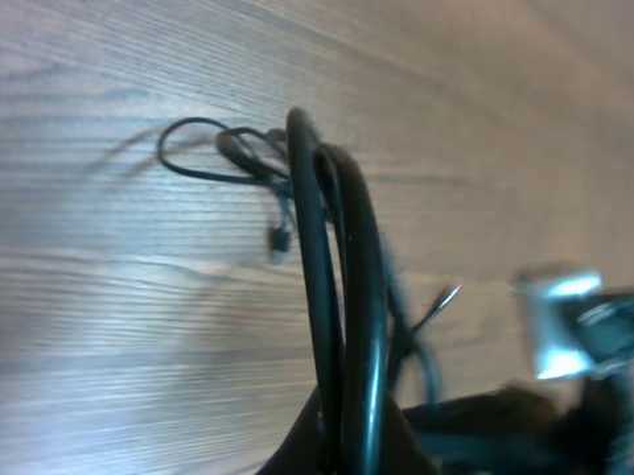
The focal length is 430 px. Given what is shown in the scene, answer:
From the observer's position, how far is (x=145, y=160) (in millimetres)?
325

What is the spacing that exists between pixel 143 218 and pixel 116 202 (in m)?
0.020

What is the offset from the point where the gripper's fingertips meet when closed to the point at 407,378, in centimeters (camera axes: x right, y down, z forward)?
(9.2, 12.2, 37.2)

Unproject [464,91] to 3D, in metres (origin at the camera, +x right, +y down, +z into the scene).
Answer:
(0.175, -0.173, 0.493)

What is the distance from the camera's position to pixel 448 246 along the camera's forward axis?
19.32 inches

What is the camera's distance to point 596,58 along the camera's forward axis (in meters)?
0.648

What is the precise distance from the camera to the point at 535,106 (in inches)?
22.32

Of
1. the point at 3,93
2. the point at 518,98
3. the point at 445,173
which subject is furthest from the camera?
the point at 518,98

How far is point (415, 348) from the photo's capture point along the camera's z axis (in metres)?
0.472

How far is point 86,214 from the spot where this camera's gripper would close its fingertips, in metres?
0.275

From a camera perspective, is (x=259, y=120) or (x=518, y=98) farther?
(x=518, y=98)

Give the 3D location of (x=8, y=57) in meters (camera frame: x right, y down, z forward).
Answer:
(-0.190, -0.112, 0.284)

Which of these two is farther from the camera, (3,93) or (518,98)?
(518,98)

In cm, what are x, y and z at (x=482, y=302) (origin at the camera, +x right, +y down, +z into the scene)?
(21.1, 8.3, 52.7)

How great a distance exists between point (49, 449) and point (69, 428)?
1.6 cm

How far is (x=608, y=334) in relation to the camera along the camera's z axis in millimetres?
141

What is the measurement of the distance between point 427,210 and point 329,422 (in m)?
0.425

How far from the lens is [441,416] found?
0.584ft

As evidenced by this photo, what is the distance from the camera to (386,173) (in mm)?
439

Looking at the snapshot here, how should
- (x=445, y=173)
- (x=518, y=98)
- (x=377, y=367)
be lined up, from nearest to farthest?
(x=377, y=367), (x=445, y=173), (x=518, y=98)

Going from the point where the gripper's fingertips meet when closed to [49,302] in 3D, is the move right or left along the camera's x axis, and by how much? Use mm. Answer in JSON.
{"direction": "left", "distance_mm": 185}

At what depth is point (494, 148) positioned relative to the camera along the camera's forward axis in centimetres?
52.6

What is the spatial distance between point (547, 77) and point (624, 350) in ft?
1.838

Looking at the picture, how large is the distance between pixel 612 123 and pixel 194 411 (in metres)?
0.763

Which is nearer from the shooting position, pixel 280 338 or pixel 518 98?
pixel 280 338

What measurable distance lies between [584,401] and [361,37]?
0.371 metres

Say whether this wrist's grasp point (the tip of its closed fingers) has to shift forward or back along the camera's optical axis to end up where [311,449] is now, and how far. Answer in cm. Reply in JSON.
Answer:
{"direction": "back", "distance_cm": 3.4}
